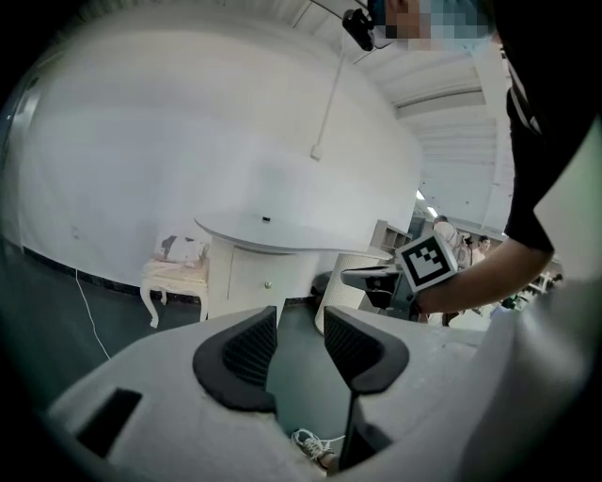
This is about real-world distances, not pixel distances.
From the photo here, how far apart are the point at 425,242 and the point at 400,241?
1.992m

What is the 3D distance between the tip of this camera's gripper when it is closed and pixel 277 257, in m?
0.412

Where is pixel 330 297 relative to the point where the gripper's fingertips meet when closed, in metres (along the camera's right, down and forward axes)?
(0.209, 0.396, 0.903)

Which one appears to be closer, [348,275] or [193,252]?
[348,275]

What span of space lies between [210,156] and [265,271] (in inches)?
30.51

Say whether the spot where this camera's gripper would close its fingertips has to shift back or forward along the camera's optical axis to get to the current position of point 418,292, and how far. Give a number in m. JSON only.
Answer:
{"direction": "forward", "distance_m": 0.047}

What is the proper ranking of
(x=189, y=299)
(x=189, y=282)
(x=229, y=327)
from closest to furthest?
(x=229, y=327) → (x=189, y=282) → (x=189, y=299)

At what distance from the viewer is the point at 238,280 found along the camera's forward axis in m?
0.471

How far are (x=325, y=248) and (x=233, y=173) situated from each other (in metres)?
0.725

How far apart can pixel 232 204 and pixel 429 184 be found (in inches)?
181.18

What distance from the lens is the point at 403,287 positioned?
0.566 ft

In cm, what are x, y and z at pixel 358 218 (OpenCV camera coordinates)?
(58.0, -20.0, 137.7)

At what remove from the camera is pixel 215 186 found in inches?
30.19

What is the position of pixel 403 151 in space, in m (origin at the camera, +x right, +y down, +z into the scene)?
(1.426, -1.222, 1.542)

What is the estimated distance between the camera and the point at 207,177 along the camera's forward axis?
0.729 meters

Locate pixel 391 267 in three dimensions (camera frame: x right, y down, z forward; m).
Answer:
(0.151, 0.049, 0.212)

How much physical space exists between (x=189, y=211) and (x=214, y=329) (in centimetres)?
94.3

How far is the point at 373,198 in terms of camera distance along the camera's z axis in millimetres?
1419

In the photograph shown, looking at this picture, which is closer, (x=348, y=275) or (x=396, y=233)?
(x=348, y=275)

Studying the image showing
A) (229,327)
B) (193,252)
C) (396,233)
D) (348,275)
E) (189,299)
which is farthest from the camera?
(396,233)

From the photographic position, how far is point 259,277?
491 millimetres

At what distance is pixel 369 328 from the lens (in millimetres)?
71

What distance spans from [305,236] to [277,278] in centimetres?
23.0

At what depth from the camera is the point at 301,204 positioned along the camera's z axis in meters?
1.059

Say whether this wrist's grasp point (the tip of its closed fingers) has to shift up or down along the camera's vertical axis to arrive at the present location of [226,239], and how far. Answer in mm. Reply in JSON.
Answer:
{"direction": "up", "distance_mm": 50}

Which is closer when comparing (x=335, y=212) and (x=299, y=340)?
(x=299, y=340)

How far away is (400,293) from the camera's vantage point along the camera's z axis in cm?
17.4
